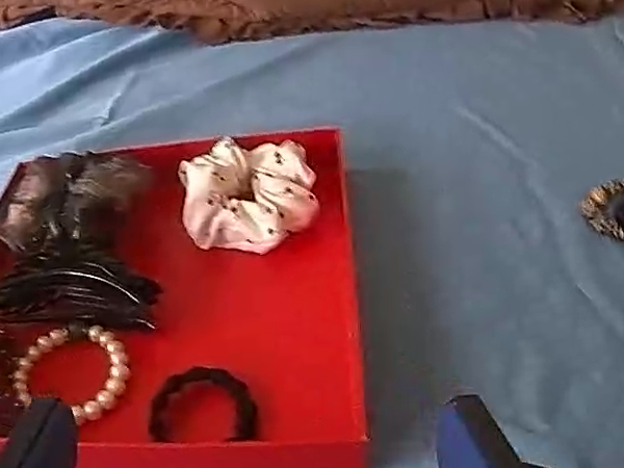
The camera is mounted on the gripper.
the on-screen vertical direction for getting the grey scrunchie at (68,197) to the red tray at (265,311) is down
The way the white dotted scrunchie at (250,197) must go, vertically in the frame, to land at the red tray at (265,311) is down.
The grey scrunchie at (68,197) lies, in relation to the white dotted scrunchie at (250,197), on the left side of it in the image.
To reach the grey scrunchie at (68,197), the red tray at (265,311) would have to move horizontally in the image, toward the left.
